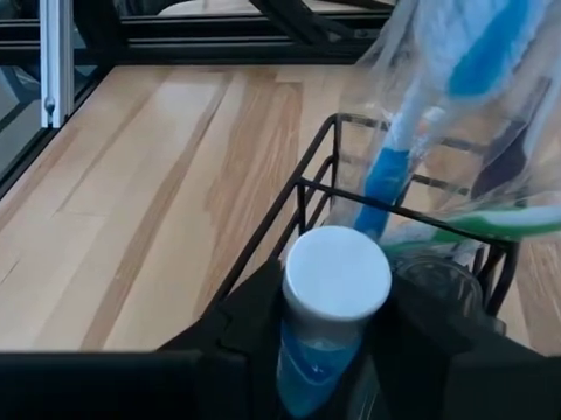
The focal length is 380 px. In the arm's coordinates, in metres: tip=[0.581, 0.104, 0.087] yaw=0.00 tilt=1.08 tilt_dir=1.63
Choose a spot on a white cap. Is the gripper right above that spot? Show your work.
White cap: pixel (336, 278)
Where the gripper would land: (322, 276)
Error right in the image: about 0.003 m
Error up in the image: about -0.017 m
Image right, in the arm's axes = (cos(yaw), sin(yaw)) = (cos(0.00), sin(0.00)) = (1.000, 0.000)
Image up, in the arm's axes = (-sin(yaw), cos(yaw)) = (0.000, 1.000)
Move = error right * image right + error up * image up = 0.003 * (1.000, 0.000) + (-0.017) * (0.000, 1.000) = (0.003, -0.017) m
Target = tip + move = (0.581, 0.104) + (0.003, -0.017) = (0.584, 0.087) m
Distance to move = sqrt(0.003^2 + (-0.017)^2) = 0.017 m
Lined up (within 0.02 m)? 0.017 < 0.02, so yes
